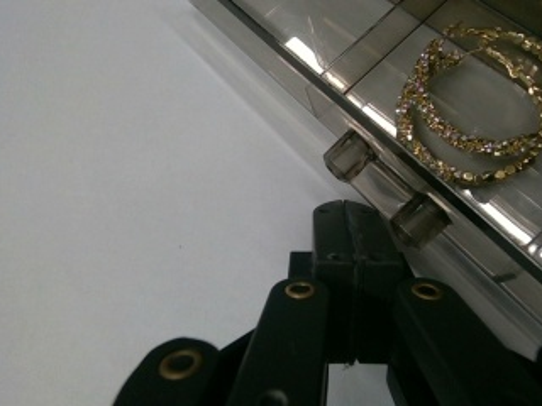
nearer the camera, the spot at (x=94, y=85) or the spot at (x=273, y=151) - The spot at (x=273, y=151).
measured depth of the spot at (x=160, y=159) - 138 mm.
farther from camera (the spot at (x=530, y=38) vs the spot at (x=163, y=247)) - The spot at (x=163, y=247).
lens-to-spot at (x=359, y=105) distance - 119 mm.
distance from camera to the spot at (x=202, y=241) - 124 mm.
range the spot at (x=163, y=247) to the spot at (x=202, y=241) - 14 mm.
